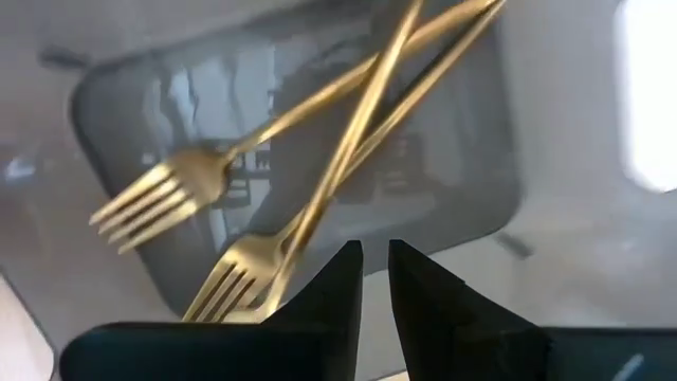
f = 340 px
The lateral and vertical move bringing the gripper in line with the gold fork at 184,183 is 7.5 cm to the left and 1.1 cm up.
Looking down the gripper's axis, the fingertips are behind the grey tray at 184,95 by 5.0 cm.
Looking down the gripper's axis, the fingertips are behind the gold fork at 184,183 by 3.8 cm.
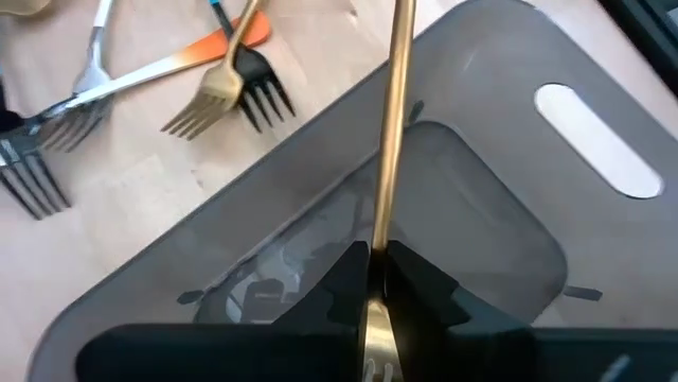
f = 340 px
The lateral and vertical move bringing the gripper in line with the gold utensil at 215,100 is 8.0 cm to the left and 4.0 cm up.
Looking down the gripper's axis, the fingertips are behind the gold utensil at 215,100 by 9.8 cm.
